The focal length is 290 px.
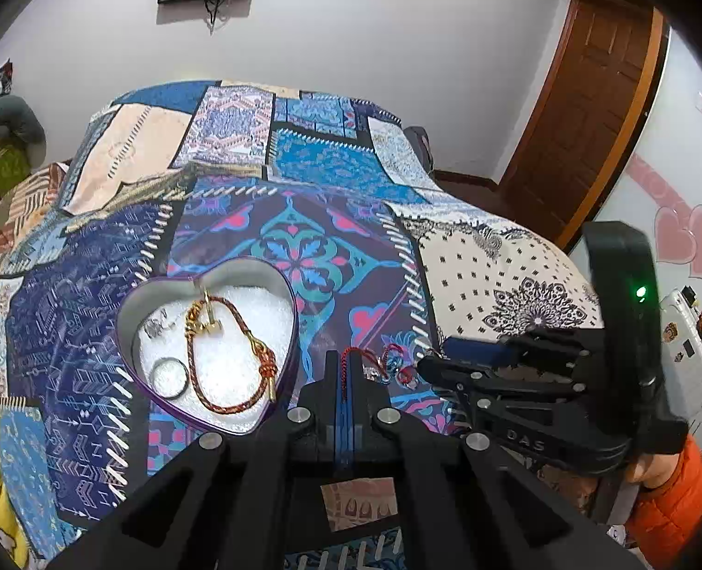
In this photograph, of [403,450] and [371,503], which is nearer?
[403,450]

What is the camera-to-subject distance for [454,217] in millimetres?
320

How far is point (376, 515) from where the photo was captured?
0.11 m

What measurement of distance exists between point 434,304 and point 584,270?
1130mm

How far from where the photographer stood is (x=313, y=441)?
2.81 inches

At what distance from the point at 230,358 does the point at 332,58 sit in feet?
4.69

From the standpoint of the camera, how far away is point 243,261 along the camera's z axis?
0.16 m

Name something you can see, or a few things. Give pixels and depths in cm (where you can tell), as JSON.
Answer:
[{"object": "wooden door", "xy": [590, 105]}, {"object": "patchwork cloth", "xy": [335, 249], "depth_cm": 21.2}, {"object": "purple heart-shaped box", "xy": [134, 360], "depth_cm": 10.9}, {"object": "ring", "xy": [171, 377]}, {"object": "thin red cord bracelet", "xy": [369, 356]}, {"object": "braided red-gold bracelet", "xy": [233, 355]}]

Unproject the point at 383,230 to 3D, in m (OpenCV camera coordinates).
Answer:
(0.029, -0.049, 0.251)

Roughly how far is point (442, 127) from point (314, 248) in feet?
5.68

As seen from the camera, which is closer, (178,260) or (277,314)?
(277,314)

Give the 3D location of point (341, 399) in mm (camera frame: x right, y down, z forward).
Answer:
(-3, 40, 93)

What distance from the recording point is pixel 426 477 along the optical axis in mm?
53

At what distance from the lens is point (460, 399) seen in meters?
0.16

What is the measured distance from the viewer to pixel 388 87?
1.23m

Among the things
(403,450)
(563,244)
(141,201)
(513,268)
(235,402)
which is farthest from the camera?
(563,244)

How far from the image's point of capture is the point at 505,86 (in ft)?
4.38

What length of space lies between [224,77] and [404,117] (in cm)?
98.8
